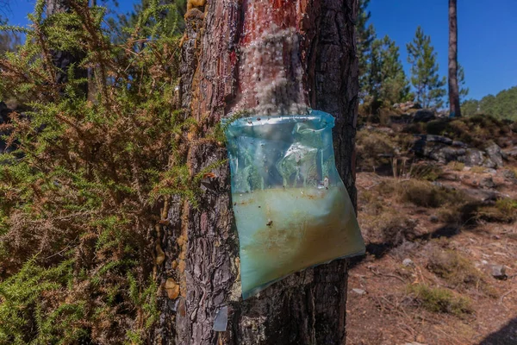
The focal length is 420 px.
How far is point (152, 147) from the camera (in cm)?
88.3
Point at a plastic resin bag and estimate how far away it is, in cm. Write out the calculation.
Pixel: (287, 197)
Endpoints: (280, 117), (295, 271)
Span in pixels = sqrt((295 - 280)^2 + (271 - 117)^2) = 155 px
Actual span: about 28.0 cm
Distance = focal length * actual span / span in pixels = 420 * 28.0 / 155 = 75.9 cm
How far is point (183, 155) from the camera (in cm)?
82.6
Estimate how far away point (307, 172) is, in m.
0.761
